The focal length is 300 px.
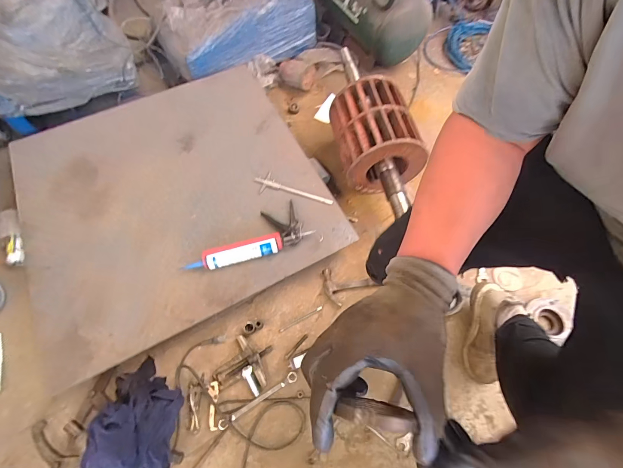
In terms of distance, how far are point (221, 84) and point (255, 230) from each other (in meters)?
0.69

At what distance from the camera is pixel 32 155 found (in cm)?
110.9

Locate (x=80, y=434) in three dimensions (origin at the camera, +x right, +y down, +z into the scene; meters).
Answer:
(-0.593, 0.513, 0.780)

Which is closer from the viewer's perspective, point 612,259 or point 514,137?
point 514,137

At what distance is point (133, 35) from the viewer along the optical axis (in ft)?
5.06

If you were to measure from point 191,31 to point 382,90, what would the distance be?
0.82 metres

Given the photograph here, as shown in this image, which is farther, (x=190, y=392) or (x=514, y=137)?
(x=190, y=392)

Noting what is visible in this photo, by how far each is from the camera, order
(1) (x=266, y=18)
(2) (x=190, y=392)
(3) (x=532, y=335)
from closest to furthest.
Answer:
(3) (x=532, y=335), (2) (x=190, y=392), (1) (x=266, y=18)

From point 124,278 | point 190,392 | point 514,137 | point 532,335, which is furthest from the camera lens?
point 124,278

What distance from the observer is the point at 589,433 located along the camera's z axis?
0.833ft

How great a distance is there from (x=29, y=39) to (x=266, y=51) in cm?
84.4

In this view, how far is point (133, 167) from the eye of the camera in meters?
1.12

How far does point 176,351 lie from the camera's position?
948mm

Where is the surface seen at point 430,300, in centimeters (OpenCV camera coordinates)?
(11.0, 6.1, 28.0)

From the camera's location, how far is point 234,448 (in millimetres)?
845

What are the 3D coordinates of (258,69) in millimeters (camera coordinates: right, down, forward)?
(-239, -737, 1360)

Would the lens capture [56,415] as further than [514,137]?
Yes

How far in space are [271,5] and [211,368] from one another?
1.37 m

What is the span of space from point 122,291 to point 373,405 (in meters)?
0.93

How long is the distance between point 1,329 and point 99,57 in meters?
1.01

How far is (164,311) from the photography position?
903 mm

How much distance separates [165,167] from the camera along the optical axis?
1.13m

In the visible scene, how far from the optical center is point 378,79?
42.45 inches
